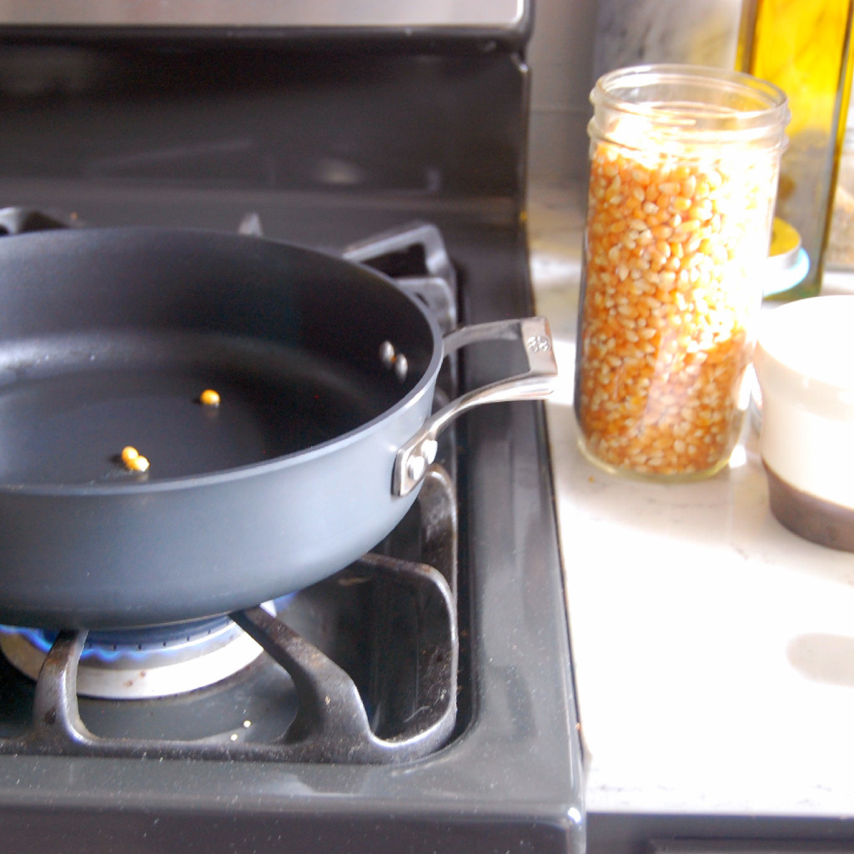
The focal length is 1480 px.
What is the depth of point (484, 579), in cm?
58.1
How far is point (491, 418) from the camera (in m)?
0.693
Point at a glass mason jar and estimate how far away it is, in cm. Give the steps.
Location: (674, 263)
Edges: (653, 478), (695, 68)
Apparent size = sqrt((695 - 653)^2 + (478 - 68)^2) = 412 px
Physical size ≈ 17.3 cm
Depth = focal length * physical size / apparent size = 1480 * 17.3 / 412 = 62.1 cm
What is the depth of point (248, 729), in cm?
55.3
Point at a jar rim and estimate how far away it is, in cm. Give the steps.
Location: (695, 104)
Edges: (590, 94), (788, 113)
Apparent size = sqrt((788 - 590)^2 + (113 - 94)^2) = 199 px
Physical size ≈ 8.6 cm
Depth = focal length * physical size / apparent size = 1480 * 8.6 / 199 = 64.0 cm
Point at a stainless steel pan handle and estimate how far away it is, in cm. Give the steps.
Location: (489, 393)
Edges: (392, 480), (547, 323)
Apparent size = sqrt((547 - 392)^2 + (480 - 323)^2) = 221 px
Physical size ≈ 8.5 cm
Depth = focal length * physical size / apparent size = 1480 * 8.5 / 221 = 56.9 cm
